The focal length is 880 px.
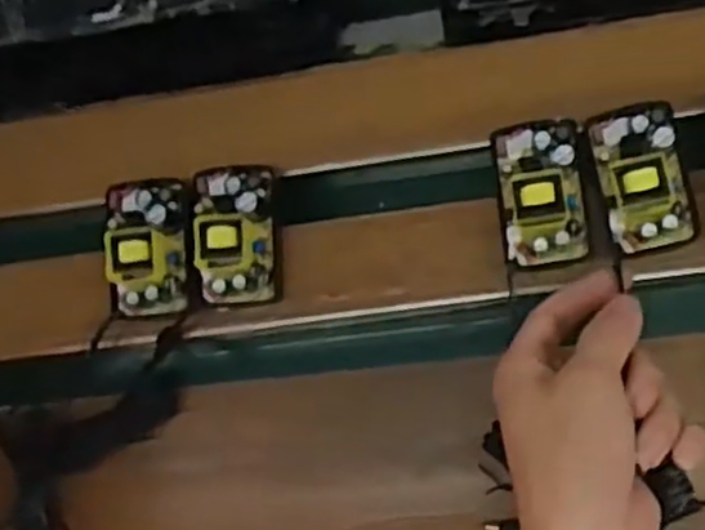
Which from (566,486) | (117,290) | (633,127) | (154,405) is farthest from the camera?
(154,405)

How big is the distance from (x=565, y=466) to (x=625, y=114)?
18.2 centimetres

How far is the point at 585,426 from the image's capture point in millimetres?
327

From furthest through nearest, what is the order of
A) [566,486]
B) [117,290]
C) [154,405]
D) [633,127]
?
[154,405], [117,290], [633,127], [566,486]

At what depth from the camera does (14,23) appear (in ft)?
1.62

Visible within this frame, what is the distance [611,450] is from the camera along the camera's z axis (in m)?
0.33

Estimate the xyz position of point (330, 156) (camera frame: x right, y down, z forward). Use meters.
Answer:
(-0.011, -0.057, 0.477)

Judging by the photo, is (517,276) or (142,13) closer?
(517,276)

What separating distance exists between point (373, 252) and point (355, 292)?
0.94 inches

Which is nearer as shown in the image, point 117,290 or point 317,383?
point 117,290

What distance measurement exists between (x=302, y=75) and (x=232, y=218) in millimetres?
83

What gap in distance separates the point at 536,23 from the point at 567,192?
0.303 ft

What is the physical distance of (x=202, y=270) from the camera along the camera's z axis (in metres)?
0.45

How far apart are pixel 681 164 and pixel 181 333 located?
10.15 inches

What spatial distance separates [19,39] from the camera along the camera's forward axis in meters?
0.49

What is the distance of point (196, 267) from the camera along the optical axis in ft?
1.47

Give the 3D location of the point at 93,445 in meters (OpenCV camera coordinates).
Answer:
(-0.145, 0.102, 0.506)

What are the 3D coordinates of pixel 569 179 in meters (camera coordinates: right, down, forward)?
(0.102, -0.040, 0.413)

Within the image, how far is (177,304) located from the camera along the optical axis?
17.94 inches

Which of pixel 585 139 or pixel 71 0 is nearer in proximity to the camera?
pixel 585 139

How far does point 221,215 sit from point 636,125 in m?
0.20

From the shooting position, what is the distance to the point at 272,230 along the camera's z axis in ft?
1.48

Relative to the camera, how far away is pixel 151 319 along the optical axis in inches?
18.45
